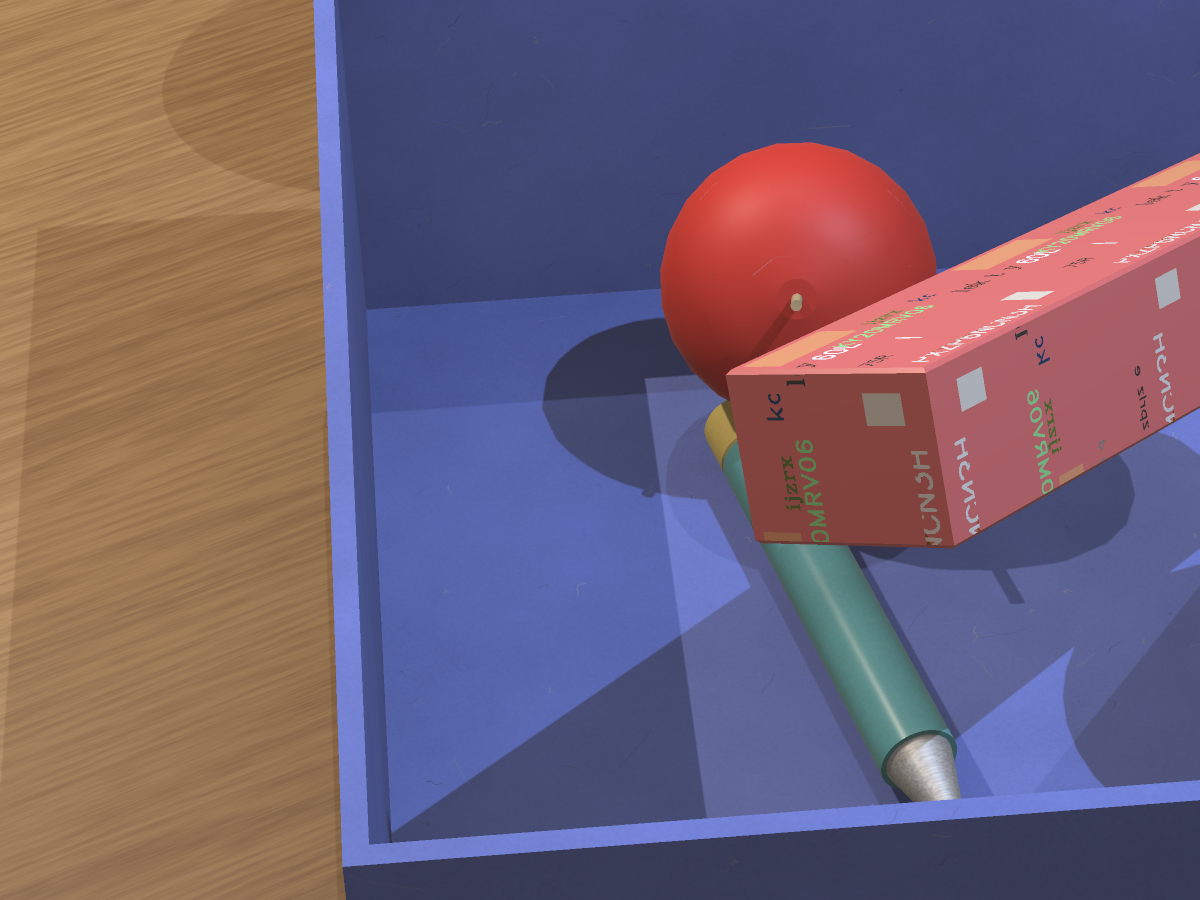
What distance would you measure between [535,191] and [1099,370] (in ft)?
0.79

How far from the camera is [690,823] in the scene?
1.941 ft

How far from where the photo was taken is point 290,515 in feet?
2.74

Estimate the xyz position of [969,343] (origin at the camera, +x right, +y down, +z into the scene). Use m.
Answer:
(0.066, -0.019, 0.626)

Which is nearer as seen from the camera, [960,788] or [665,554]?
[960,788]

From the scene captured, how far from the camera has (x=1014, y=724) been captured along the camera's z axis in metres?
0.77

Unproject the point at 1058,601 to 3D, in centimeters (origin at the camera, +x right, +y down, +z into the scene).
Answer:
(10.4, 3.4, 79.9)

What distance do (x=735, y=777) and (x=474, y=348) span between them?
6.30 inches

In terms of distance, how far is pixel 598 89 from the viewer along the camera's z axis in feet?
2.78

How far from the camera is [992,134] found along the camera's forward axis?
866 mm

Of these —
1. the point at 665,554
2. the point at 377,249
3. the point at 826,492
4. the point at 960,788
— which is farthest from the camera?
the point at 377,249

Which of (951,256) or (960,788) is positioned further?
(951,256)

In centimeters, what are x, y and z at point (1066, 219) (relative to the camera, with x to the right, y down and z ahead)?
(9.6, -4.7, 72.4)

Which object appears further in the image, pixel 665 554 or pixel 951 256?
pixel 951 256

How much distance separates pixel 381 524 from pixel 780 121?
0.461 feet

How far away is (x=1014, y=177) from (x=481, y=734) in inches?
8.28

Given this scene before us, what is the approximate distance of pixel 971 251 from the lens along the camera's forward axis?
2.918 feet

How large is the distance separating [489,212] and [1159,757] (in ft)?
0.73

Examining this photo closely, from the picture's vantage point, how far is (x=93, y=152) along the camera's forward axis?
3.114 ft

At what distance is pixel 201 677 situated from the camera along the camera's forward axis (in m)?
0.80

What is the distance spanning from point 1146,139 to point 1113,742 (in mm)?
177

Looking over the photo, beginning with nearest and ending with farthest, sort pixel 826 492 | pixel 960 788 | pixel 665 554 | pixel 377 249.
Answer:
pixel 826 492
pixel 960 788
pixel 665 554
pixel 377 249

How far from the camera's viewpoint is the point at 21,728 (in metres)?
0.79
